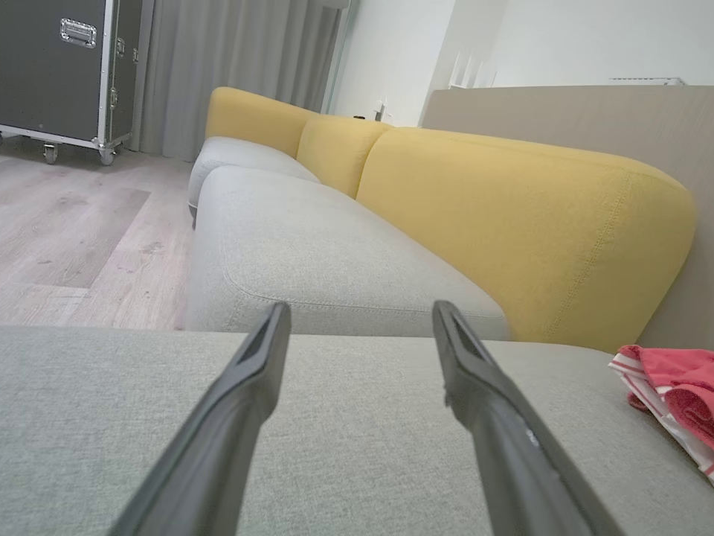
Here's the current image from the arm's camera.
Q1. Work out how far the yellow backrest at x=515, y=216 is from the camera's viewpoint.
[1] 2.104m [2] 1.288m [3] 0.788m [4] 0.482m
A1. 3

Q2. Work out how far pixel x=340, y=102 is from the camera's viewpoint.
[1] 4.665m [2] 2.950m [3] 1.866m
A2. 2

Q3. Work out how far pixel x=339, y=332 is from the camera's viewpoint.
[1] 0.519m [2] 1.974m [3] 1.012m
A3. 1

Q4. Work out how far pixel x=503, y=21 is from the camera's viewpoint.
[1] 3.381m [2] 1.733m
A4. 2

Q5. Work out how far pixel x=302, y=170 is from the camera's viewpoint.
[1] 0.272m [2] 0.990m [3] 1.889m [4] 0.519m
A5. 3

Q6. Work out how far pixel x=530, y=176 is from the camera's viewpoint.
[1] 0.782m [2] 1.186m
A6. 1

